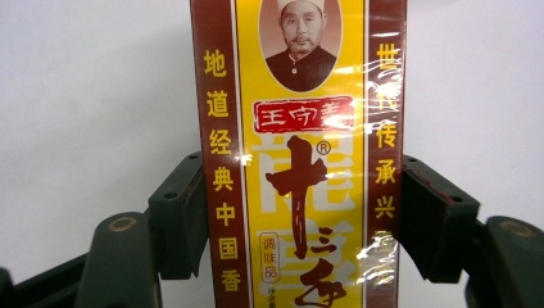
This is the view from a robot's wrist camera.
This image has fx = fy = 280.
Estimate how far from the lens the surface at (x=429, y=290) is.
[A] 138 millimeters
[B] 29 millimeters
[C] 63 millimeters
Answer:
A
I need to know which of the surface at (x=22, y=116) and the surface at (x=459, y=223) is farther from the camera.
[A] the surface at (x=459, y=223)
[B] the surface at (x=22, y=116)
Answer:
B
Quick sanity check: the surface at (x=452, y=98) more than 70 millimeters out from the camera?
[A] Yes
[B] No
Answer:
A
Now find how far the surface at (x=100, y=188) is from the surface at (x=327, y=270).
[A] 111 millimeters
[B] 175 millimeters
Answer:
A
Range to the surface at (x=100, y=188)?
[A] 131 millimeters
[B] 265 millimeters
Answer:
A
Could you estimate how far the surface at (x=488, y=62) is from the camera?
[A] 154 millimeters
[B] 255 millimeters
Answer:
A
